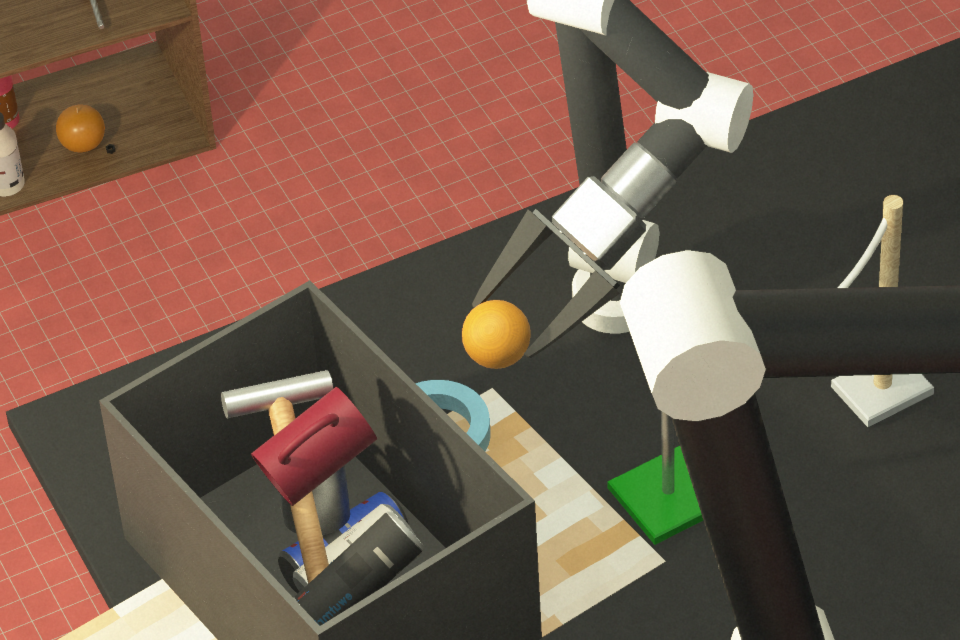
the mug @ (x=314, y=446)–the can @ (x=360, y=569) distance: 13 cm.
the mug @ (x=314, y=446) camera range: 360 cm.
line length the spot at pixel (x=158, y=436) to the spot at pixel (x=521, y=109): 166 cm.
which farther the spot at pixel (x=809, y=549) vs the spot at pixel (x=521, y=109): The spot at pixel (x=521, y=109).
the can @ (x=360, y=569) distance from lens: 357 cm.
more remote of the spot at pixel (x=825, y=315) and the spot at pixel (x=863, y=407): The spot at pixel (x=863, y=407).
distance from the spot at pixel (x=863, y=407) to the spot at pixel (x=50, y=469): 87 cm.
